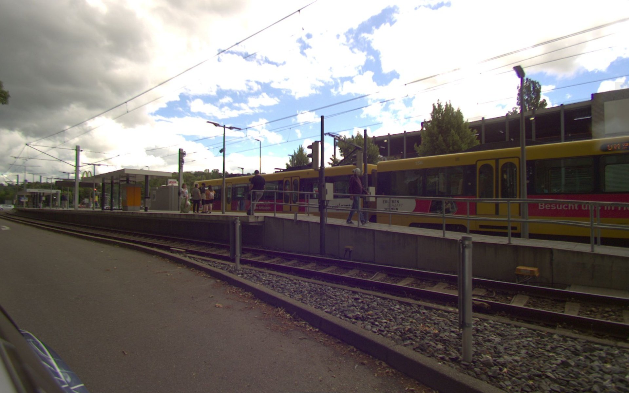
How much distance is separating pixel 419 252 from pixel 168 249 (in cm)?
779

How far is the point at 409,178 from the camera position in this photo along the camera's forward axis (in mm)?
16511

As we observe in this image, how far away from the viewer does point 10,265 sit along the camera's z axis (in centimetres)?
808

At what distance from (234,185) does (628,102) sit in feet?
113

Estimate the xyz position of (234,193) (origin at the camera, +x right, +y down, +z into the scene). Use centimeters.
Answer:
(-552, -11, 2400)

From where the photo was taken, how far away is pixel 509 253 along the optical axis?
6.67 m

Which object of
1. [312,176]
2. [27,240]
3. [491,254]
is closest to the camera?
[491,254]

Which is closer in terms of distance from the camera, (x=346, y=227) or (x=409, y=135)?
(x=346, y=227)

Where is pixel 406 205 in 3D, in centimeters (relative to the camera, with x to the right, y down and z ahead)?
(420, 43, 1425)

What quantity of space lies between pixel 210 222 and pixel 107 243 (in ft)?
11.7

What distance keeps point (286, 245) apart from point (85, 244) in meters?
7.74

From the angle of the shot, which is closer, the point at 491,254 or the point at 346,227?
the point at 491,254

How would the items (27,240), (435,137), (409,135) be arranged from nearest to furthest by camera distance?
1. (27,240)
2. (435,137)
3. (409,135)

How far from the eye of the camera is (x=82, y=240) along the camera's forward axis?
44.0 feet

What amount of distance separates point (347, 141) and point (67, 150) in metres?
30.1

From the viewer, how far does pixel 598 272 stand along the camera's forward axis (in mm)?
5723

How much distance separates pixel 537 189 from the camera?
435 inches

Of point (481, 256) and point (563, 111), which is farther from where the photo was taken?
point (563, 111)

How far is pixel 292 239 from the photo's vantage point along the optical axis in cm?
1087

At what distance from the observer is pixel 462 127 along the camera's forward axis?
29508mm

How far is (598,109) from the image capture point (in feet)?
97.9

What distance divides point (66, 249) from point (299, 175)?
11588 millimetres

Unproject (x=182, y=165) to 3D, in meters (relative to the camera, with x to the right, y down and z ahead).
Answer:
(-12.73, -2.94, 32.73)
